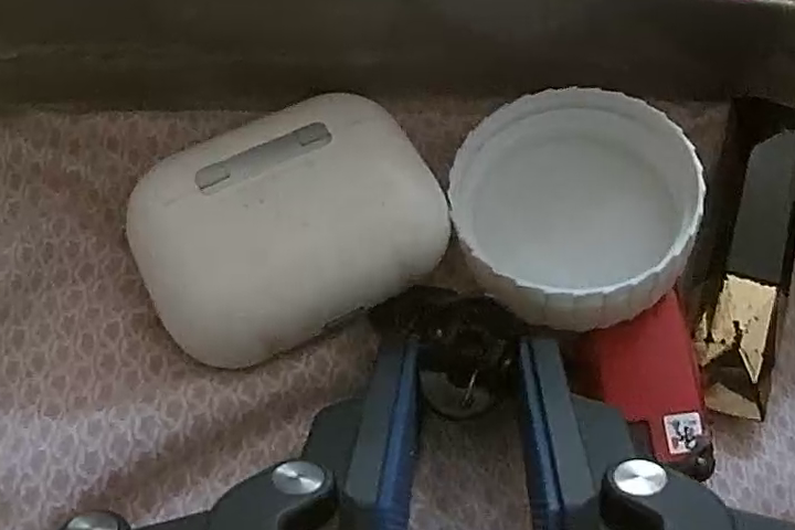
**Question:** Edge to edge, how wide is the white lid at pixel (573, 191)? Tell me briefly.
**Answer:** Roughly 4.7 cm.

**Question:** how far away is the white lid at pixel (573, 191) from the camera in this shot
Tell me briefly.
**Answer:** Depth: 13.0 cm.

